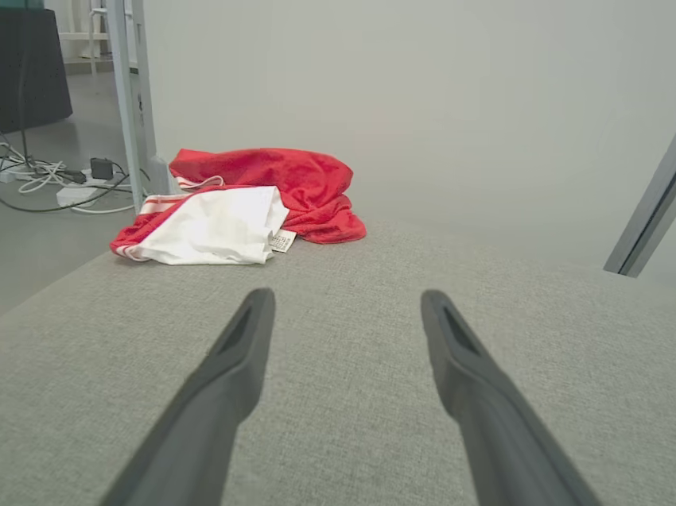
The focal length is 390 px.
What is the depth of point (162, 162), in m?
0.909
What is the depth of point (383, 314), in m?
0.302
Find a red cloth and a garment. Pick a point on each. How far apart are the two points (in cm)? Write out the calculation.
Red cloth: pixel (310, 177), depth ≈ 45.0 cm
Garment: pixel (204, 227), depth ≈ 35.6 cm
Difference in the image plane ≈ 11.0 cm
Depth difference = 45.0 − 35.6 = 9.4 cm
Straight-line distance = √(difference in the image plane² + depth difference²) = √(11.0² + 9.4²) = 14.5 cm
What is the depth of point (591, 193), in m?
0.676
